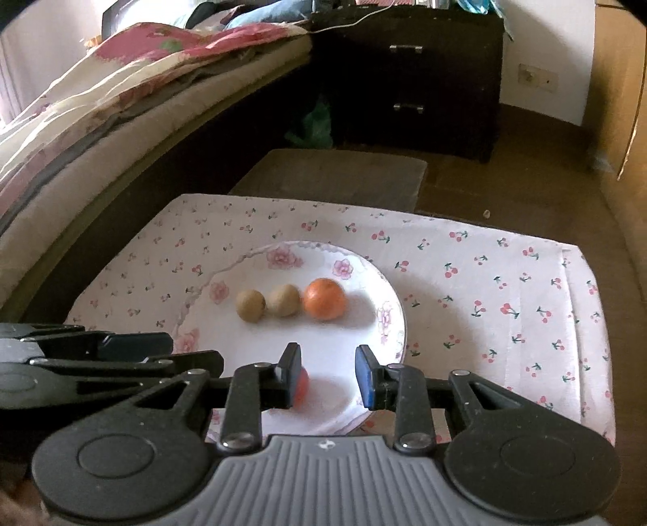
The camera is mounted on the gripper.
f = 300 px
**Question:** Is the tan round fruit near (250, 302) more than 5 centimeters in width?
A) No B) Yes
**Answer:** A)

